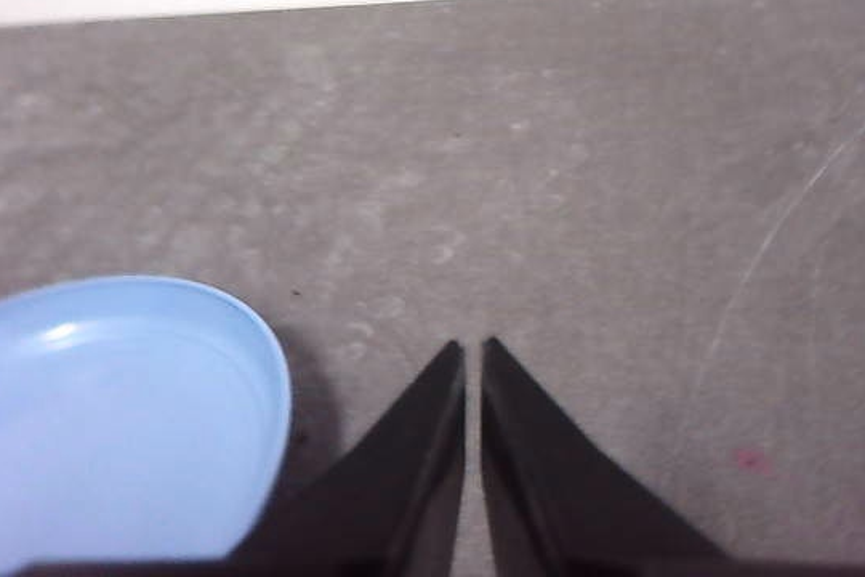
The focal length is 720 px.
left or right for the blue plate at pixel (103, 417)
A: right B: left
B: left
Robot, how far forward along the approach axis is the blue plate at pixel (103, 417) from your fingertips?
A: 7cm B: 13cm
B: 13cm
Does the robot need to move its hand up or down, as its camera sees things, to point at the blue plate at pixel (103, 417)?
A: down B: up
A: down
